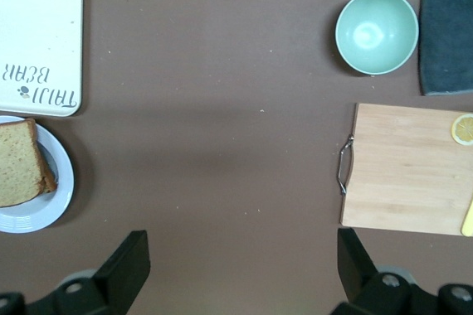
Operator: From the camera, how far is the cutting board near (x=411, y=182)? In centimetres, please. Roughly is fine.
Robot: 60
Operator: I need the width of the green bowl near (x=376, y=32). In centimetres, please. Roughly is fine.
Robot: 13
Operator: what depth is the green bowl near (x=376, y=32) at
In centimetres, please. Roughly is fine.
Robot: 55
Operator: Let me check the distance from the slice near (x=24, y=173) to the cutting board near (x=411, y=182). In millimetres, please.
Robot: 689
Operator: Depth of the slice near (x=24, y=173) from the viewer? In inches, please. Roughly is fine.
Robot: 21
